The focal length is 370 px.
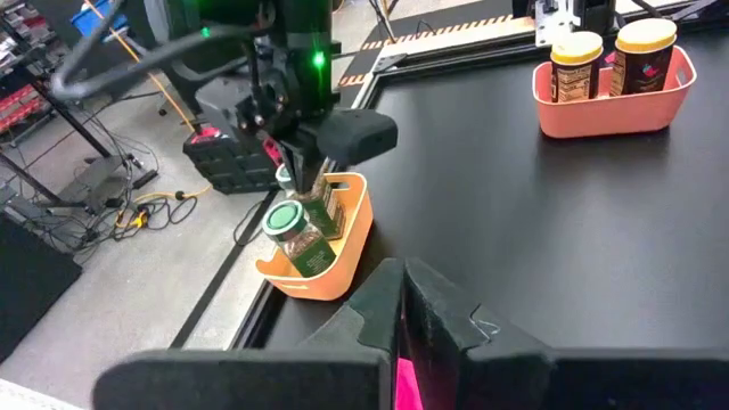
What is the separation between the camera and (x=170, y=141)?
316.3 cm

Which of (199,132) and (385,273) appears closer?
(385,273)

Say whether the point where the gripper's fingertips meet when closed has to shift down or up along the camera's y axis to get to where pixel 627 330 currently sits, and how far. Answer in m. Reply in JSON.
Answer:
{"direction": "down", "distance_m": 0.079}

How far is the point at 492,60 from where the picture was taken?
638mm

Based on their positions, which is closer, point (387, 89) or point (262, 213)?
point (387, 89)

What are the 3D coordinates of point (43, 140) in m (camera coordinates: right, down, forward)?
(-3.371, -0.706, 3.800)

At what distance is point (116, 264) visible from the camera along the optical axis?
7.050 feet

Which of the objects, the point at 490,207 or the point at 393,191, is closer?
the point at 490,207

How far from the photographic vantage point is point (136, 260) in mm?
2109

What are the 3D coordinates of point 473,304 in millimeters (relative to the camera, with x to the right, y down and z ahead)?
(21, 20, 75)

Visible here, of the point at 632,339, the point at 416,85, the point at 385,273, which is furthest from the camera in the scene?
the point at 416,85

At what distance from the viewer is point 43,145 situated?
3724mm

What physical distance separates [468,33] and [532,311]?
618mm

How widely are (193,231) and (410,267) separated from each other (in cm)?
226.2

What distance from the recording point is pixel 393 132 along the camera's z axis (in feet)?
0.973

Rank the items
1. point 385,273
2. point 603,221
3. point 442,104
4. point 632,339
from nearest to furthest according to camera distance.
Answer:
point 385,273 < point 632,339 < point 603,221 < point 442,104

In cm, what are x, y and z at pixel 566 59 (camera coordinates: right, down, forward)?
(21.5, -16.1, 39.5)

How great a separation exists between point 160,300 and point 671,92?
2032 millimetres

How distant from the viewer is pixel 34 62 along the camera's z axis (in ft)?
7.832

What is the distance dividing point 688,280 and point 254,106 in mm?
375

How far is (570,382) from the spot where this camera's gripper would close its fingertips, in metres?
0.075

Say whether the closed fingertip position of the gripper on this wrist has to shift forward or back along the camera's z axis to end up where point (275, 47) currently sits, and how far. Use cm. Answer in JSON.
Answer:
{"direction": "forward", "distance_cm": 17.3}

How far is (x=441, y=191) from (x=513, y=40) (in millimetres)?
369

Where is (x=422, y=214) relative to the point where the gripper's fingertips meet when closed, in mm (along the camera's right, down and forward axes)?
(56, -11, 345)

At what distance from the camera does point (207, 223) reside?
2.121m

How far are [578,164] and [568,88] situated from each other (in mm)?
88

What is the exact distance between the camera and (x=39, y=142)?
3794 mm
